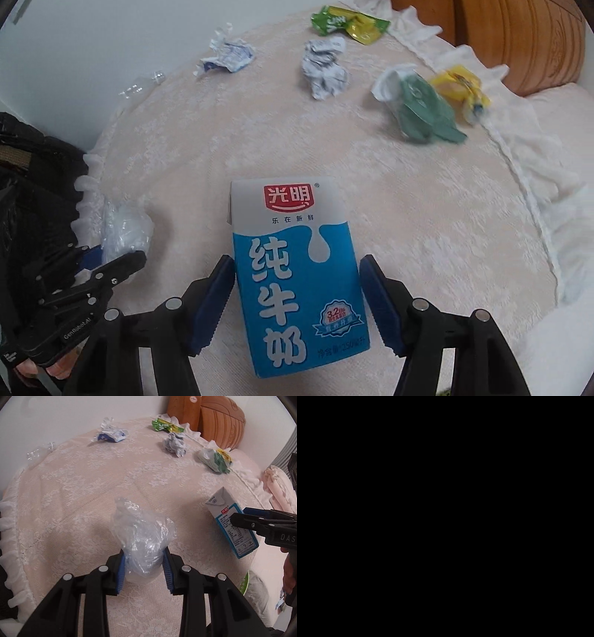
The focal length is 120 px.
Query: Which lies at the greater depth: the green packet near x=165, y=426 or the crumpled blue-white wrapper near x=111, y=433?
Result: The green packet
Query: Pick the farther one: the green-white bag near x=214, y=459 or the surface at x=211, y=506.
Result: The green-white bag near x=214, y=459
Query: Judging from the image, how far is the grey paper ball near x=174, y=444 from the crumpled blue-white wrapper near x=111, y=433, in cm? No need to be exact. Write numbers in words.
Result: Sixteen centimetres
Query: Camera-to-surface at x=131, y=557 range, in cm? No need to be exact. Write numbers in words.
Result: Ten centimetres
